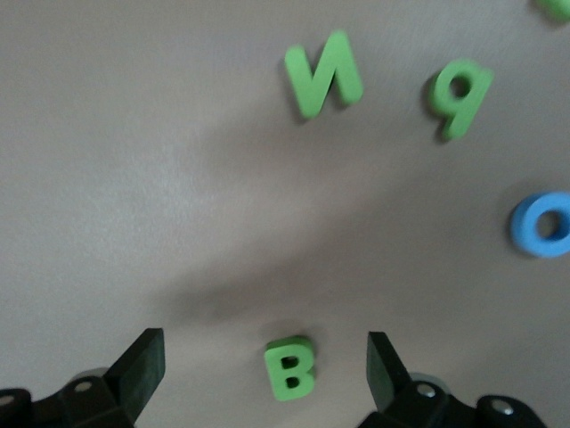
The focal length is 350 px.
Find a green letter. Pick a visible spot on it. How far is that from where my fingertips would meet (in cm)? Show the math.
Where the fingertips would meet: at (266, 348), depth ≈ 16.4 cm
Green letter: at (337, 64), depth ≈ 15.8 cm
Ahead = object depth − fingertip depth = 15.8 − 16.4 = -0.6 cm
Right of the fingertips ≈ 3.3 cm
Down from the fingertips ≈ -13.3 cm
Straight-line distance = √(ahead² + right² + down²) = √((-0.6)² + 3.3² + (-13.3)²) = 13.7 cm
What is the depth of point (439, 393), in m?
0.102
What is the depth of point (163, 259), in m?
0.175
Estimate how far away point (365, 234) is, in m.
0.177
